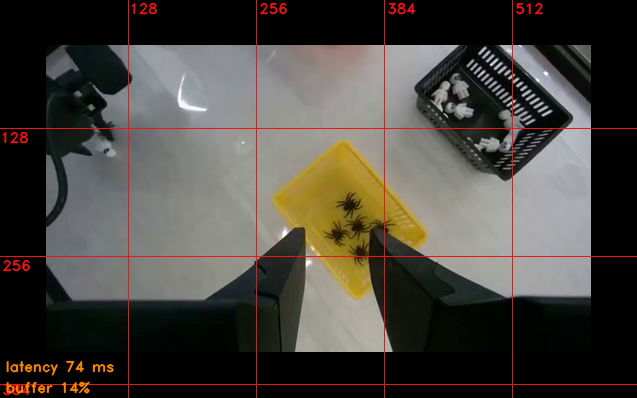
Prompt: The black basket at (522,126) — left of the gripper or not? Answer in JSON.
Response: {"result": false}

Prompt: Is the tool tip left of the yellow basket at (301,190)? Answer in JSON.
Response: {"result": false}

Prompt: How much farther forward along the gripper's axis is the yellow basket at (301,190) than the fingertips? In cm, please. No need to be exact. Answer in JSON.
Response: {"result_cm": 25}

